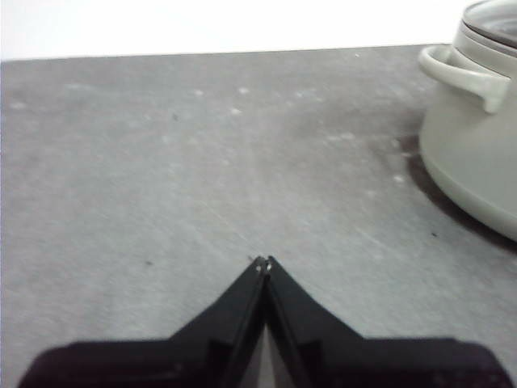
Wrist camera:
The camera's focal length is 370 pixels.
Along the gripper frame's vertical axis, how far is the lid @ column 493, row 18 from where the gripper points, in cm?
up by 10.3 cm
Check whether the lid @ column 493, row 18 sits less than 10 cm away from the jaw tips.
no
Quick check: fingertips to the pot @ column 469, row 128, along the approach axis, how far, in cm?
~14.4 cm
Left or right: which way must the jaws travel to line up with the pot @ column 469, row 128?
right
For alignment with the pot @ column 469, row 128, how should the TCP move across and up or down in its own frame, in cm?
right by 14.4 cm and up by 2.4 cm
